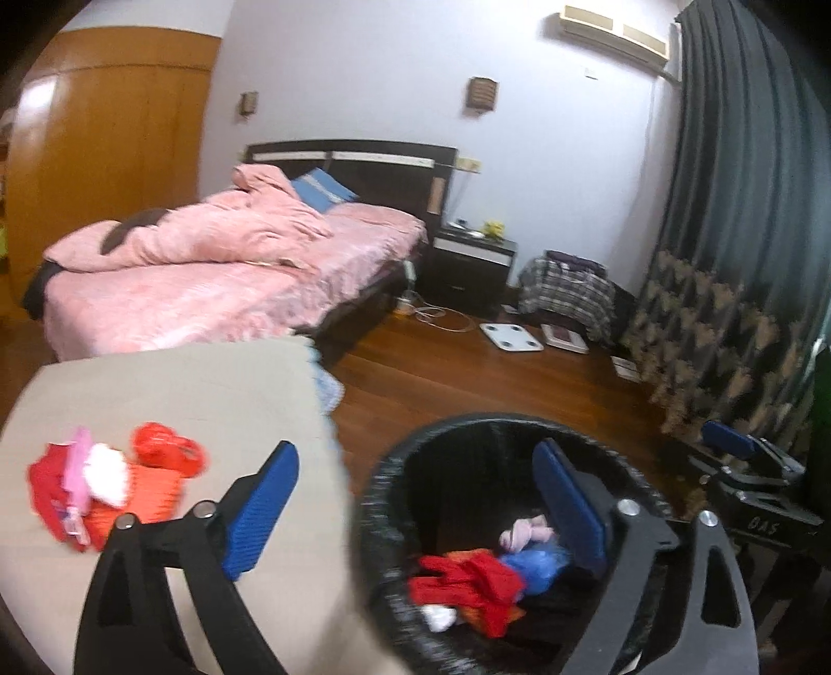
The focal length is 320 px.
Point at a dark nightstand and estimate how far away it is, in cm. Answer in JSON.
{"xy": [466, 272], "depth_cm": 183.7}
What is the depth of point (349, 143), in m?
1.96
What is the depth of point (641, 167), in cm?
147.1
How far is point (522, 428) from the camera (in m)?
0.38
